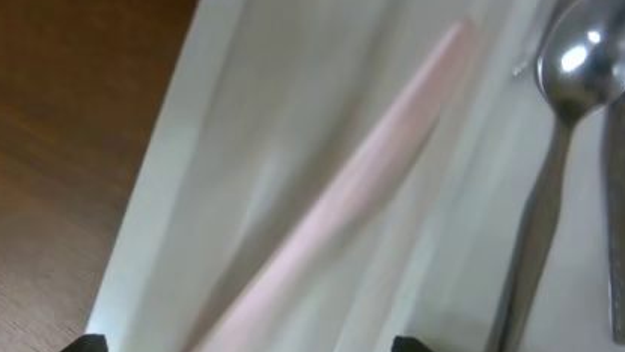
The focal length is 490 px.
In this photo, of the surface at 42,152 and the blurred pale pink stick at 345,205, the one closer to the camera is the blurred pale pink stick at 345,205.
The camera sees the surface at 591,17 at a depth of 170 millimetres.
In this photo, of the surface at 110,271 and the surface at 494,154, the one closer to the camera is the surface at 494,154.
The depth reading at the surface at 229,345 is 203 millimetres.
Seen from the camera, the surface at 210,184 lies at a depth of 208 millimetres.
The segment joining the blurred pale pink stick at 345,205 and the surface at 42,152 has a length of 154 millimetres.
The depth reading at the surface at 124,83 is 222 millimetres.
